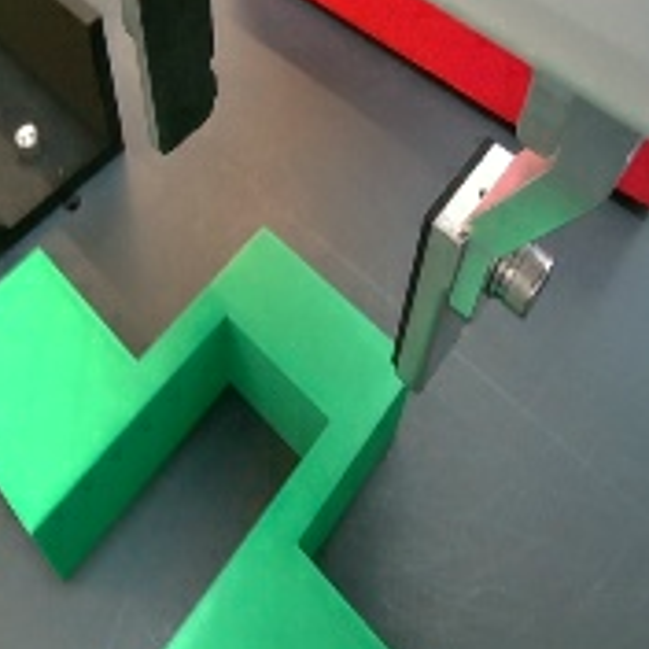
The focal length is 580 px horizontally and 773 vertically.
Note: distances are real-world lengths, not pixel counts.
For the log: distance between pixel (392, 259) and pixel (425, 344)?
9.7 centimeters.
What distance separates pixel (503, 543) from the camera?
18.1 centimeters.
What's the depth to pixel (507, 510)?
18.6 centimeters.
Depth of pixel (392, 259) from the viewer?
22.8 centimeters.
